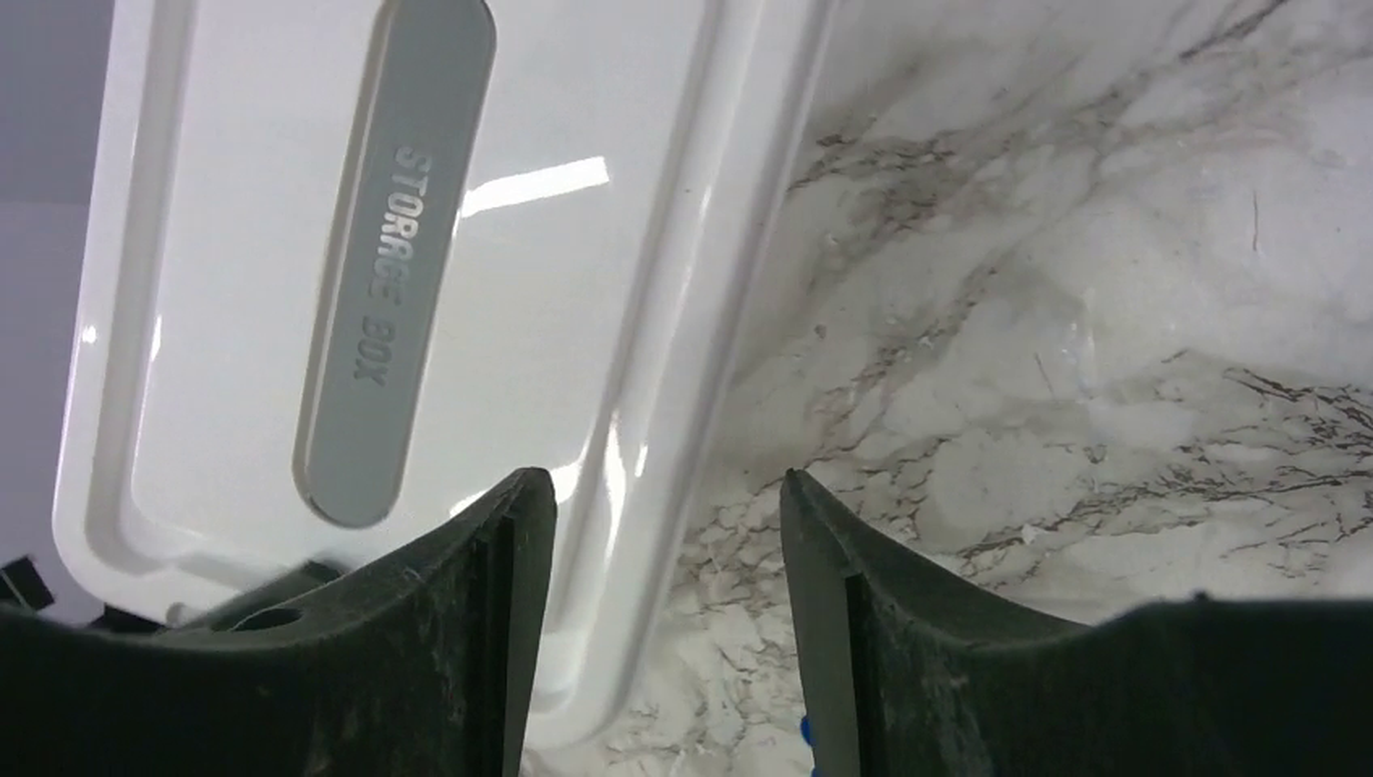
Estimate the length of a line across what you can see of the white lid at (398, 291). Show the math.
Real span ≈ 20.8 cm
Edge pixels: (92, 203), (720, 385)
Apparent span = √((720 − 92)² + (385 − 203)²) = 654 px
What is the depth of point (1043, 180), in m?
0.27
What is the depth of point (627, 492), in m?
0.21
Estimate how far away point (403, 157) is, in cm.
20.3
